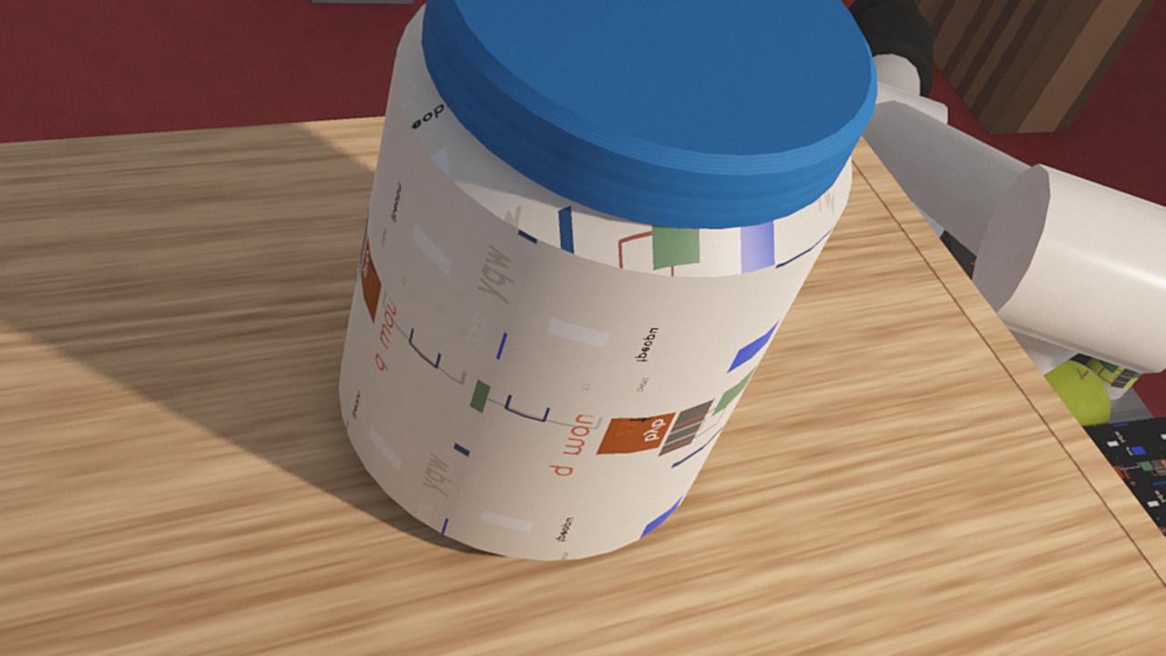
In this picture, how far from the camera is the jar near (588, 251), in m?
Answer:
Roughly 0.188 meters
Is the spot at (538, 138) in front of the spot at (1084, 388), as seen from the camera? Yes or no?
Answer:
Yes
Work out whether the spot at (924, 418) or the spot at (1145, 330) is the more distant one.
Answer:
The spot at (1145, 330)
The spot at (1109, 430) or the spot at (749, 582): which one is nearer the camera?
Answer:
The spot at (749, 582)
The spot at (903, 604) is how far from the camera, in m?
Answer:
Roughly 0.272 meters
